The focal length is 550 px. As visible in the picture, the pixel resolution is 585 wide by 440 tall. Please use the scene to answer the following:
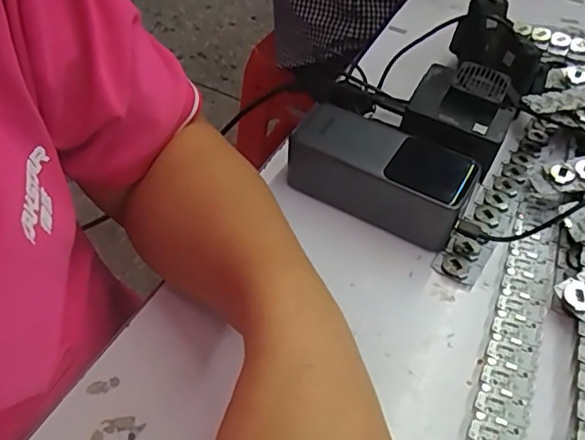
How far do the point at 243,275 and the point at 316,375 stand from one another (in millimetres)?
63

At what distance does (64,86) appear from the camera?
0.900 ft

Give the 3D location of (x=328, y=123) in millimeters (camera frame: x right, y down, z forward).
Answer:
(26, -71, 400)

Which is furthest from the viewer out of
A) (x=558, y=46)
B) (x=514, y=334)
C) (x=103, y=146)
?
(x=558, y=46)

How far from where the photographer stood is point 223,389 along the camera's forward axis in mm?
315

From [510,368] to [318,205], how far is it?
0.17m

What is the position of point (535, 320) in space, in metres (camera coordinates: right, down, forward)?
(0.155, 0.064, 0.349)

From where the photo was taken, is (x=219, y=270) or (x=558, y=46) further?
(x=558, y=46)

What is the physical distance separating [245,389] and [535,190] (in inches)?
11.61

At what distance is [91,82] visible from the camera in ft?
0.93

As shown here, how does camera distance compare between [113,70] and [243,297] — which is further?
[113,70]

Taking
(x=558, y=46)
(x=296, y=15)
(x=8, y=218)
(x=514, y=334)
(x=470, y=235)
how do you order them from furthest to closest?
(x=296, y=15) → (x=558, y=46) → (x=470, y=235) → (x=514, y=334) → (x=8, y=218)

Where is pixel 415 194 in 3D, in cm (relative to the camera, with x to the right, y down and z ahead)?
(8.1, -1.7, 36.2)

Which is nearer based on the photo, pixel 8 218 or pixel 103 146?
pixel 8 218

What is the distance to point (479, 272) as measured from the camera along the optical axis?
0.38 m

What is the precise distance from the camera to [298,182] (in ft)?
1.38

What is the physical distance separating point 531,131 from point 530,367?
22.6 centimetres

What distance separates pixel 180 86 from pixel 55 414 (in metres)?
0.21

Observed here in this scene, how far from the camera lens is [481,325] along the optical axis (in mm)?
353

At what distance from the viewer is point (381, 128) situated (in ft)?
1.34

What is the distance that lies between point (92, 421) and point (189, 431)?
5.5 centimetres

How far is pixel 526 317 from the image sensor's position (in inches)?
13.80

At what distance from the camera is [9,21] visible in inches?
9.49
